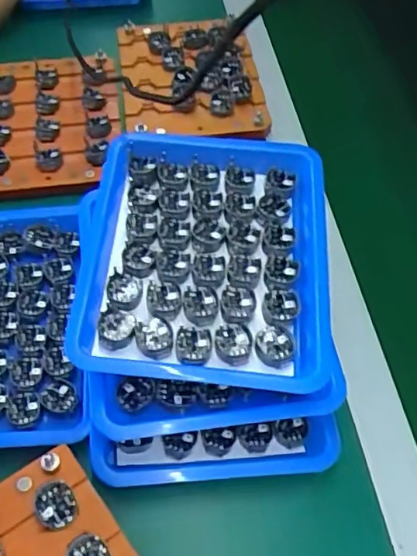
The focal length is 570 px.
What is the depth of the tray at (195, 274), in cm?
44.0
